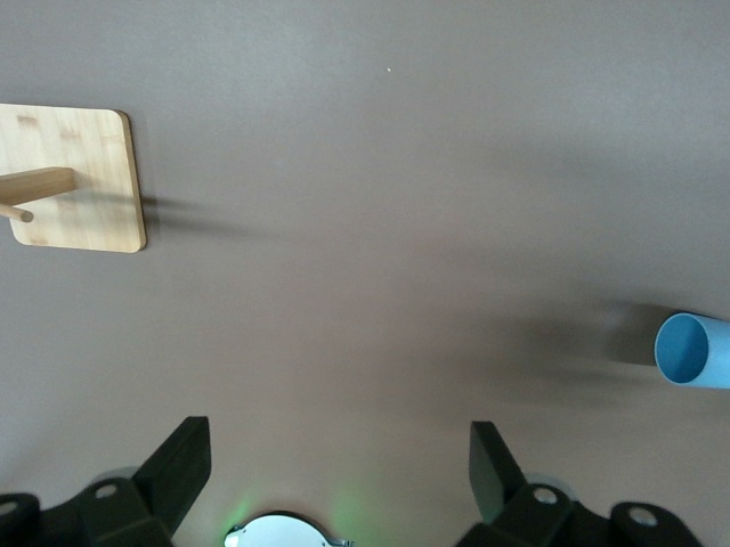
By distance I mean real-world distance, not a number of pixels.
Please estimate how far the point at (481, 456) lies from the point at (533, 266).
39.9cm
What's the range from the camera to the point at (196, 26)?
43.7cm
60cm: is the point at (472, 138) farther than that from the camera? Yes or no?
no
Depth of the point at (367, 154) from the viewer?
46.8cm
